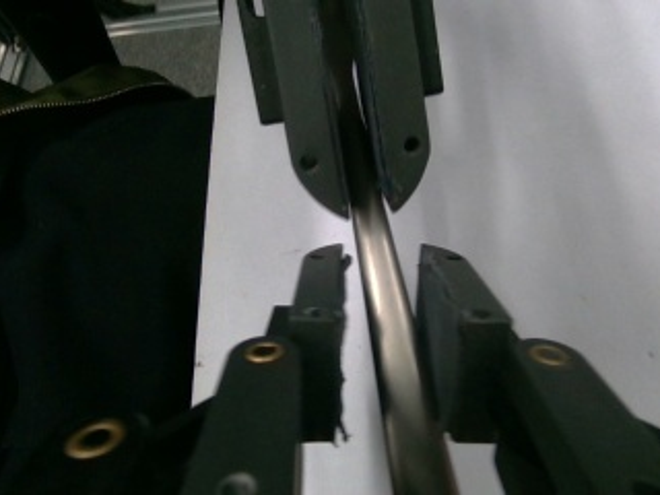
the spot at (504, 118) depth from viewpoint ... 0.16 meters
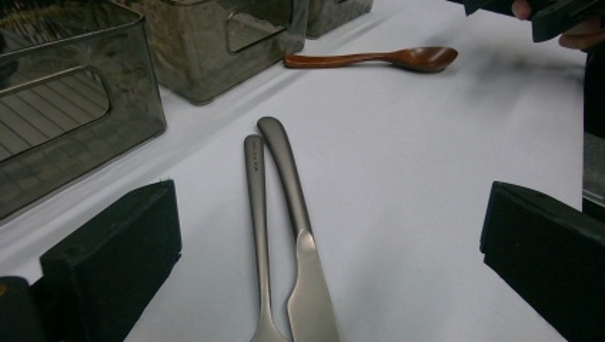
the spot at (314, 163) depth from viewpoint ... 0.21 meters
